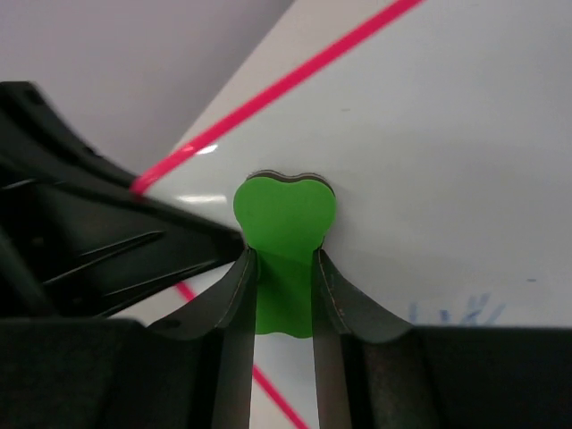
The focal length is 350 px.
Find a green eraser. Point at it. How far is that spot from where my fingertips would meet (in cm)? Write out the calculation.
Where the fingertips would meet: at (283, 260), depth ≈ 14.9 cm
Green eraser: at (284, 214), depth ≈ 14.3 cm
Forward = object depth - fingertip depth = 14.3 - 14.9 = -0.6 cm
Right of the fingertips ≈ 0.0 cm
Down from the fingertips ≈ -2.0 cm
Total distance = sqrt(forward^2 + right^2 + down^2) = sqrt((-0.6)^2 + 0.0^2 + (-2.0)^2) = 2.1 cm
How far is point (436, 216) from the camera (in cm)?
16.1
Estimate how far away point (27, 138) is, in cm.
12.8
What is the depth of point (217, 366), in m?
0.06
